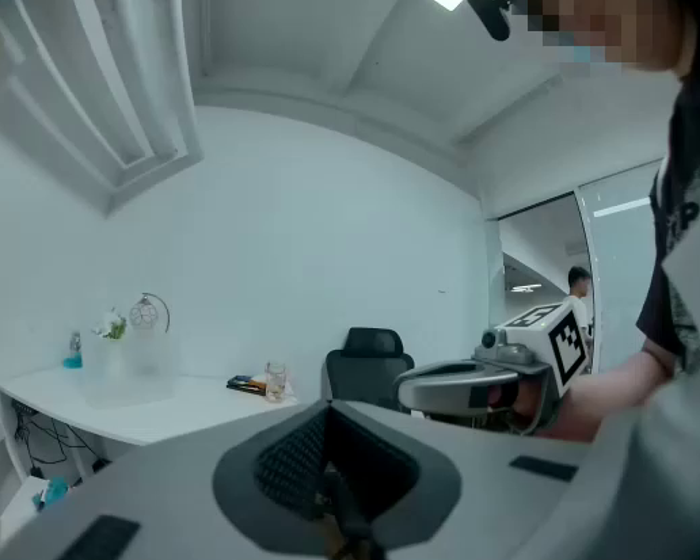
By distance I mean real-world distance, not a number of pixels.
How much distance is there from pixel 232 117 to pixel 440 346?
223.0 centimetres

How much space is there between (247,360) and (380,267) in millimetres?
969

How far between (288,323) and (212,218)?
723 millimetres

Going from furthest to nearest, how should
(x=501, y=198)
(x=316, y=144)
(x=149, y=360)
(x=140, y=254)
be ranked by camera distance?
1. (x=501, y=198)
2. (x=316, y=144)
3. (x=140, y=254)
4. (x=149, y=360)

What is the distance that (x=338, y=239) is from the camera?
1245 mm

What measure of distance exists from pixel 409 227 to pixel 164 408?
66.94 inches

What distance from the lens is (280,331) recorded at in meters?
1.027

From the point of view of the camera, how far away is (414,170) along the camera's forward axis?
1.633 metres

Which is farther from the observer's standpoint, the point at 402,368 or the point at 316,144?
the point at 316,144

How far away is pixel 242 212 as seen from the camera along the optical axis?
3.406ft

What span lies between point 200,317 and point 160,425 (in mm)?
600

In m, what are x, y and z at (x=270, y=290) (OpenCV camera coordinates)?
(-0.423, 0.055, 1.040)

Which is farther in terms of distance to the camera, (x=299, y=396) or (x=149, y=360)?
(x=299, y=396)

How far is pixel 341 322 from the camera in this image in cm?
117.2

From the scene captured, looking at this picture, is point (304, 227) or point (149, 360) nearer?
point (149, 360)

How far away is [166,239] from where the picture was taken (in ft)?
2.778

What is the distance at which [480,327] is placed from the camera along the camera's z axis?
169.2 centimetres

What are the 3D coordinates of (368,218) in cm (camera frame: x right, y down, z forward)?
(12.5, -40.9, 135.8)

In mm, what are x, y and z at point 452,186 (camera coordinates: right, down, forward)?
(982, -898, 1813)

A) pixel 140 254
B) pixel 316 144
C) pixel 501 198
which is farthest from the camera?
pixel 501 198

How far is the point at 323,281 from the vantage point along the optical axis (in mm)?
1167

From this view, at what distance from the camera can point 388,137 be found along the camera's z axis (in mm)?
1728

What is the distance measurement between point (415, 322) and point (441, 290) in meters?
0.353
